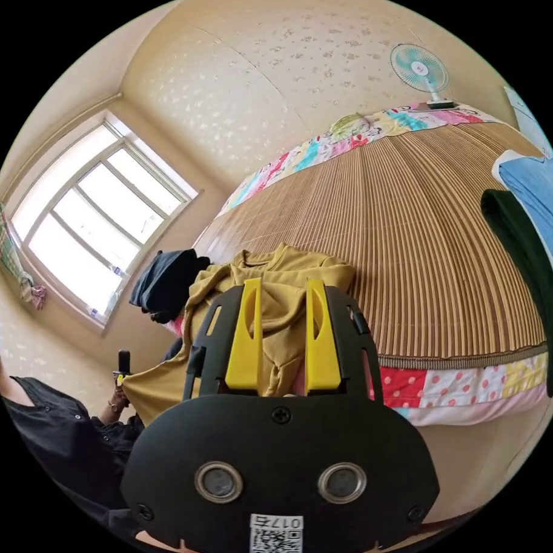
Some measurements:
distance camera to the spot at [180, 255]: 68.0cm.
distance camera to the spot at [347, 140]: 74.9cm.
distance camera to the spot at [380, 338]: 18.0cm.
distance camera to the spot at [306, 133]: 123.6cm.
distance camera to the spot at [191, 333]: 50.0cm.
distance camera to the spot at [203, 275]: 57.8cm.
